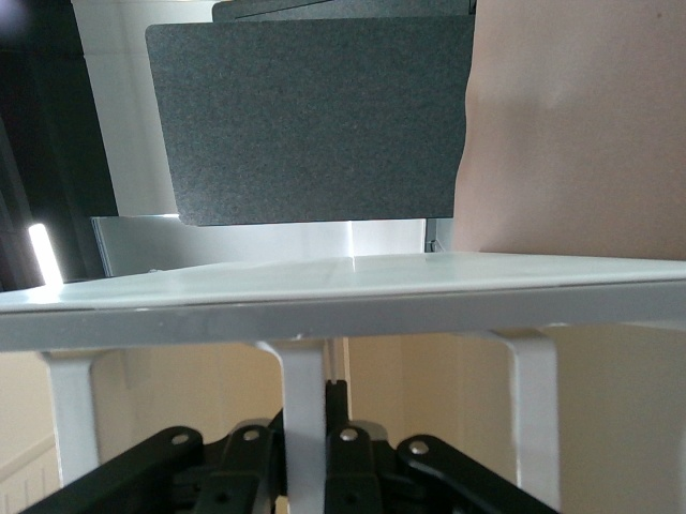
When point column 400, row 471 and point column 531, row 18 are compared by distance to the camera, the closer is point column 400, row 471.
Given point column 302, row 482 and point column 624, row 210, the farther one from the lens is point column 624, row 210.
The distance separating point column 531, row 18 and point column 400, row 471 is roughly 343 mm.
The distance from the camera to point column 486, row 191 is 426 mm.
The camera sees point column 599, row 482 at a depth of 185 mm.
